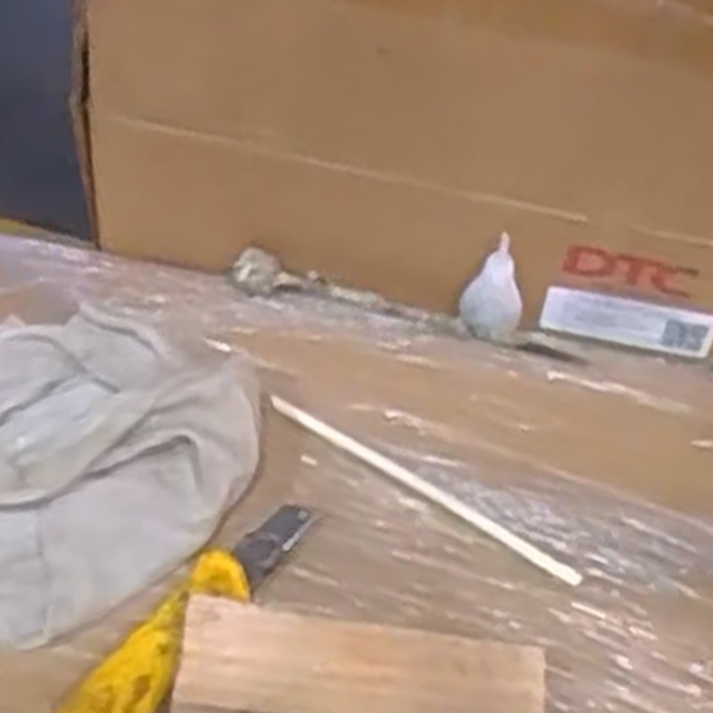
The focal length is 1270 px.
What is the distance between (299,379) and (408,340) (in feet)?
0.228

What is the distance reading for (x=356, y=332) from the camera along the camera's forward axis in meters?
0.736

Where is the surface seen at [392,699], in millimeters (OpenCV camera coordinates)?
(16, 151, 559)

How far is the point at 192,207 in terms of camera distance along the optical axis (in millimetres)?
748

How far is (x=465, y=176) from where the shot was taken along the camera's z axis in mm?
688

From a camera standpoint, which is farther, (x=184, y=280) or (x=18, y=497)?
(x=184, y=280)

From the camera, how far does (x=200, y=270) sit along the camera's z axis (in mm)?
779

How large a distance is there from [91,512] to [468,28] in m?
0.300

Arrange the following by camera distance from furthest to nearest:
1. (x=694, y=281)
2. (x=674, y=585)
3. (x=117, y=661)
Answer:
(x=694, y=281) > (x=674, y=585) > (x=117, y=661)

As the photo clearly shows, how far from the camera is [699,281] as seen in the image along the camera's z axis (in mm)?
707

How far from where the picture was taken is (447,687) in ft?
1.850

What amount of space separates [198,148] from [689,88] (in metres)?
0.269

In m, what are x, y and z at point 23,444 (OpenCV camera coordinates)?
(-0.165, 0.043, 0.626)

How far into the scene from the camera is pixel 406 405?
0.701 m

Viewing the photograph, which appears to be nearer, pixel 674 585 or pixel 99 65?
pixel 674 585

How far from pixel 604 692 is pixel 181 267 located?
360 millimetres

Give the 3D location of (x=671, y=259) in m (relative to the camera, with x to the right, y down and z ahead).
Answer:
(0.173, -0.054, 0.696)

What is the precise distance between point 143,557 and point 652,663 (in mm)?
250

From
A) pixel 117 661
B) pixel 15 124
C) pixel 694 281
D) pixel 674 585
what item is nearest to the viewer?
pixel 117 661

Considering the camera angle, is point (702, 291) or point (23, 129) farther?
point (23, 129)

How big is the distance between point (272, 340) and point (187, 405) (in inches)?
4.63

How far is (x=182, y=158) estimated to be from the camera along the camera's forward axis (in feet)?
2.367

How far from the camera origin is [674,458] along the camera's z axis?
0.689 metres
